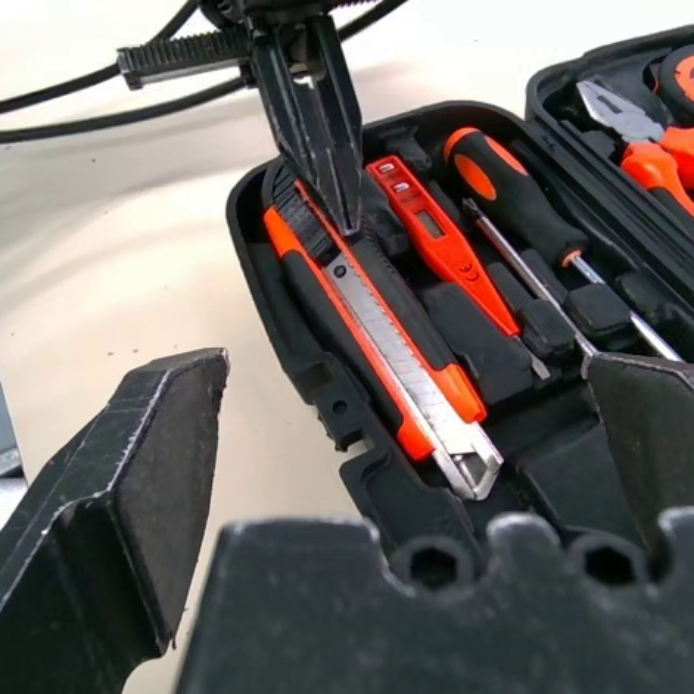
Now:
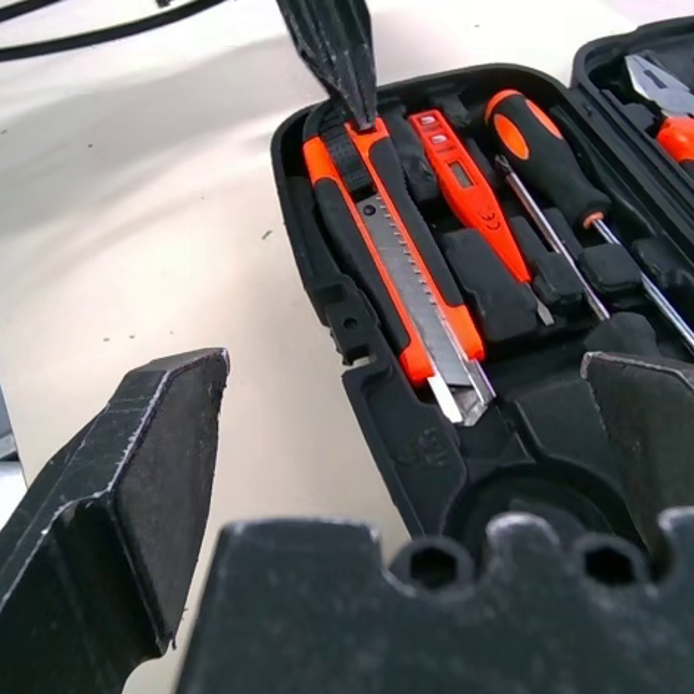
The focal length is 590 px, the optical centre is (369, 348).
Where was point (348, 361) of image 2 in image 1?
[341, 447]
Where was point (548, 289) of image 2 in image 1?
[540, 341]
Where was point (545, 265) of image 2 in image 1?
[532, 314]
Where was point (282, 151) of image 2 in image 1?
[238, 218]
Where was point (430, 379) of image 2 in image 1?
[432, 452]
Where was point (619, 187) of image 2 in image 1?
[593, 221]
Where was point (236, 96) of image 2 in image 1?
[178, 155]
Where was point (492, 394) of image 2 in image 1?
[499, 459]
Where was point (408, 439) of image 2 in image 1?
[420, 531]
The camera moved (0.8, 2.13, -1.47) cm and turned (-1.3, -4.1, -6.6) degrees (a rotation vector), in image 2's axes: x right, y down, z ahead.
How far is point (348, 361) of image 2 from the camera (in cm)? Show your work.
In image 1: (341, 447)
Lens distortion: small
Corrected for the turn = (341, 447) rotated by (1.3, 4.1, 6.6) degrees = (373, 432)
Disparity in y = 432 − 361 = 71 px
Pixels from centre = 432 − 348 = 84 px
Depth = (focal length × move down − pixels from centre × move ahead) / disparity = (590 × 2.13 − 84 × (-1.47)) / 71 = (1256.7 − (-123.48)) / 71 = 1380.18 / 71 = 19.4 cm
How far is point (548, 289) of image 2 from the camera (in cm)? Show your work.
In image 1: (540, 341)
Lens distortion: small
Corrected for the turn = (540, 341) rotated by (1.3, 4.1, 6.6) degrees = (587, 350)
Disparity in y = 350 − 289 = 61 px
Pixels from centre = 350 − 348 = 2 px
Depth = (focal length × move down − pixels from centre × move ahead) / disparity = (590 × 2.13 − 2 × (-1.47)) / 61 = (1256.7 − (-2.94)) / 61 = 1259.64 / 61 = 20.6 cm
